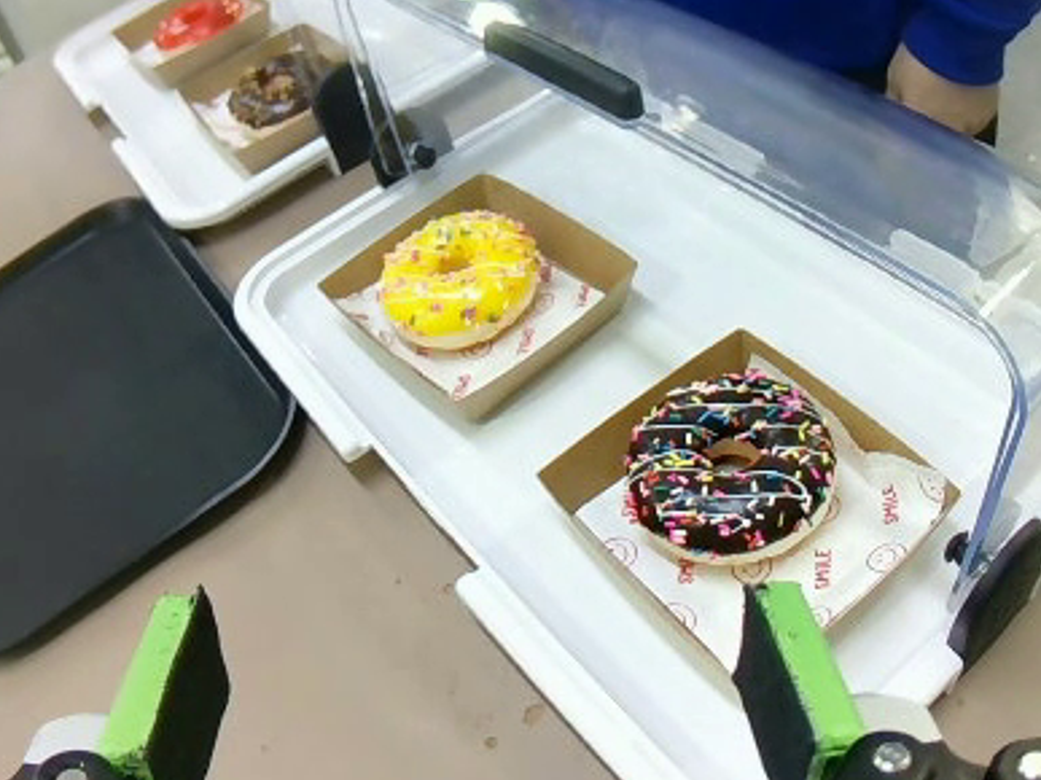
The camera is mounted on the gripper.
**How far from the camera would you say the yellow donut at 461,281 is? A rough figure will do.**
54 cm

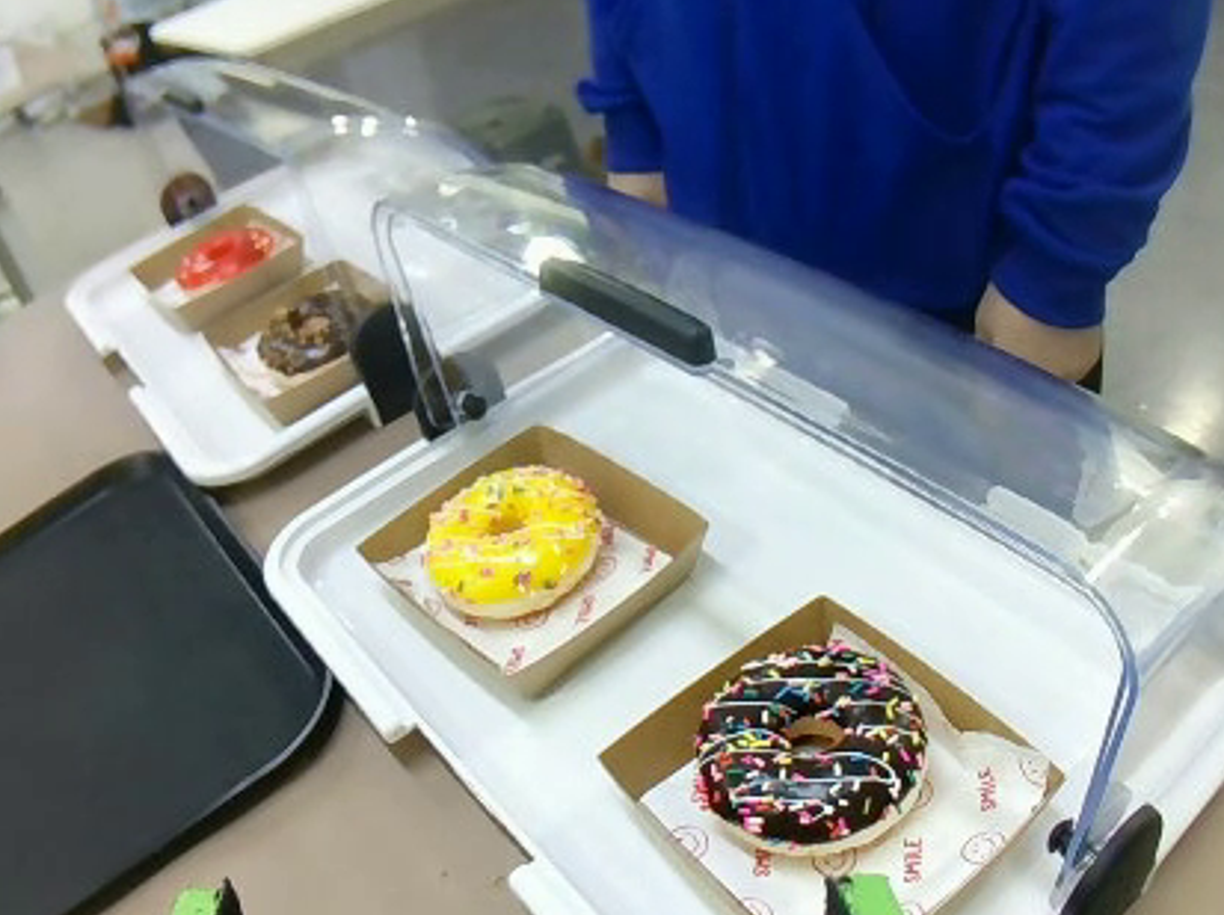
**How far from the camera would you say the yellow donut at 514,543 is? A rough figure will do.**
54 cm

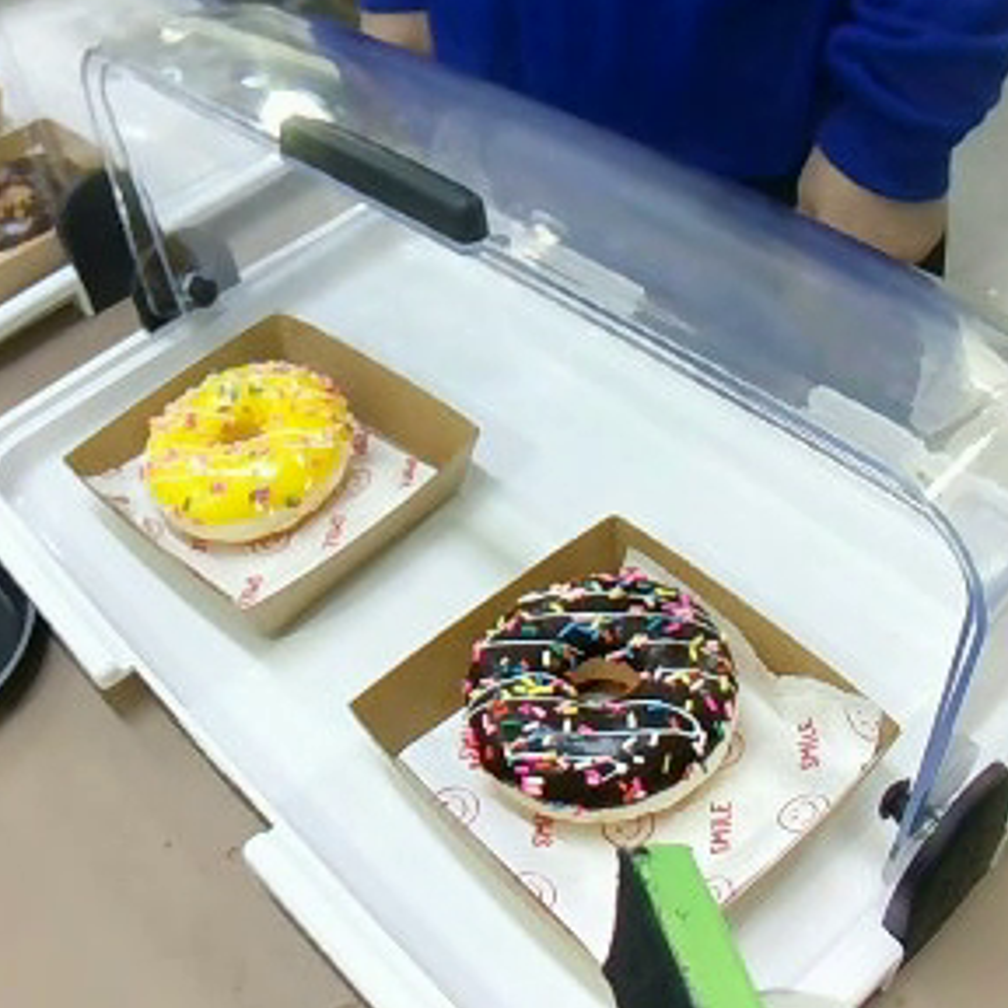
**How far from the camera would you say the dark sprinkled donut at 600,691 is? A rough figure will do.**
42 cm

